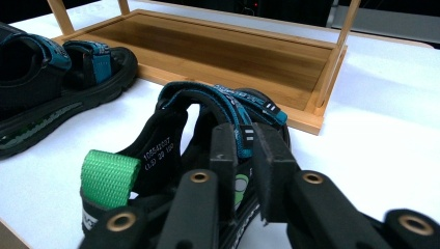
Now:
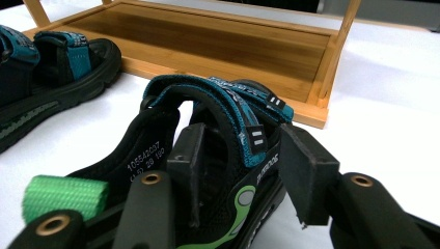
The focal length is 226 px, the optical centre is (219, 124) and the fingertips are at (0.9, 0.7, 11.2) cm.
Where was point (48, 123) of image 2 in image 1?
[72, 121]
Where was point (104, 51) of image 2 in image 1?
[122, 58]
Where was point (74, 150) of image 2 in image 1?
[94, 145]
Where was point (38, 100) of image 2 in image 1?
[66, 100]
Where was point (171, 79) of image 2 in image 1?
[181, 85]
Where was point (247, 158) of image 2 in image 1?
[240, 150]
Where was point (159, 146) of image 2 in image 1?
[169, 142]
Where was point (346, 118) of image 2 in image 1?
[340, 126]
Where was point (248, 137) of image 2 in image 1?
[241, 133]
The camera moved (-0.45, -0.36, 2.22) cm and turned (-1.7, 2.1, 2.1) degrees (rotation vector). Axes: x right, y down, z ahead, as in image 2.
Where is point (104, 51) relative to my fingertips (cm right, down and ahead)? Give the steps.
Same point in image 1: (122, 58)
Lens distortion: small
Without the rotation = (122, 58) rotated by (1.7, -2.1, -2.1) degrees = (109, 53)
Disparity in x = 109 − 104 = 5 px, too small to triangulate
Estimated depth ≈ 25.7 cm
Right of the camera ≈ -13.2 cm
Down from the camera ≈ -8.4 cm
From the fingertips = (right, down, depth) − fingertips = (-13.2, -8.4, 25.7) − (0.9, 0.7, 11.2) = (-14.1, -9.1, 14.5) cm
Between the fingers? no
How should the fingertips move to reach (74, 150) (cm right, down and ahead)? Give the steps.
Same point in image 1: (94, 145)
Lens distortion: small
Without the rotation = (94, 145) rotated by (1.7, -2.1, -2.1) degrees = (84, 143)
Disparity in x = 84 − 74 = 10 px
Pixels from centre = 84 − 219 = -135 px
Depth = (focal length × move right − pixels from centre × move ahead) / disparity = (226 × (-0.45) − (-135) × 2.22) / 10 = (-101.7 − (-299.7)) / 10 = 198 / 10 = 19.8 cm
Right of the camera ≈ -12.9 cm
Down from the camera ≈ 2.3 cm
From the fingertips = (right, down, depth) − fingertips = (-12.9, 2.3, 19.8) − (0.9, 0.7, 11.2) = (-13.8, 1.6, 8.6) cm
Between the fingers? no
